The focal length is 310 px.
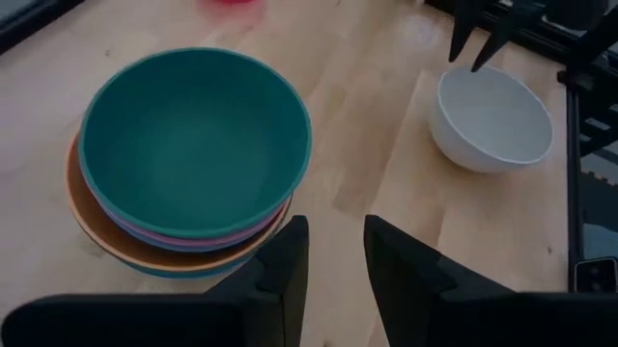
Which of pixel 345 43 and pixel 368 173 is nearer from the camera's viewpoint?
pixel 368 173

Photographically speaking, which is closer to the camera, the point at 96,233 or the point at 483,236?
the point at 96,233

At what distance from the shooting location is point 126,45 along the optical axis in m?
0.411

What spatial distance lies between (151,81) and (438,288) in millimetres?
240

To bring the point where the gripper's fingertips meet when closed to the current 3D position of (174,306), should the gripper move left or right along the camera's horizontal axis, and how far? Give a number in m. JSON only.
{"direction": "left", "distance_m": 0.026}

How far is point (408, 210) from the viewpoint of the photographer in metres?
0.371

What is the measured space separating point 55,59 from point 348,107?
1.219ft

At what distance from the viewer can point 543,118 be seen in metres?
0.395

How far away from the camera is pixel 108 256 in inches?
11.43

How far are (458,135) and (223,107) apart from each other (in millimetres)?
257

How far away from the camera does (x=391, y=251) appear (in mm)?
80

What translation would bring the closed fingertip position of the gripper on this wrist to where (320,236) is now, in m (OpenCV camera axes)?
(-0.001, 0.045, 0.227)

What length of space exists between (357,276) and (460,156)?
0.621 feet

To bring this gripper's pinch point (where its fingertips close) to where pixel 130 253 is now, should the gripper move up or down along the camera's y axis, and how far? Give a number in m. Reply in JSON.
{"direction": "down", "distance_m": 0.032}

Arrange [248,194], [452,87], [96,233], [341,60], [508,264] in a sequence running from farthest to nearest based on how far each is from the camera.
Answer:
[341,60], [452,87], [508,264], [248,194], [96,233]

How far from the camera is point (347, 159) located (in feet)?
1.275

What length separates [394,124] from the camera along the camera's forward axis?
1.409ft

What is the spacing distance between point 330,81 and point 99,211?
330 mm

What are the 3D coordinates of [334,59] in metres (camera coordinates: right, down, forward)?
(0.035, -0.176, 0.468)

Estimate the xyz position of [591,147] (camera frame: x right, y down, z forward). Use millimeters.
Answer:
(621, -64, 685)

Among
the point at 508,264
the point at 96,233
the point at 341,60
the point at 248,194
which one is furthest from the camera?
the point at 341,60

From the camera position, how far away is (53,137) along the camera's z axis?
33.4 cm

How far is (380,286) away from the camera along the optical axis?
0.089 m

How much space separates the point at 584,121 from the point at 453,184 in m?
0.477

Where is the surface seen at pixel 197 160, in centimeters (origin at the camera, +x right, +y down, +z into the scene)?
(-9.3, -1.3, 25.4)

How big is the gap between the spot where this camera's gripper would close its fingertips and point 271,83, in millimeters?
166

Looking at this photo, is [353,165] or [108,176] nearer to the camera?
[108,176]
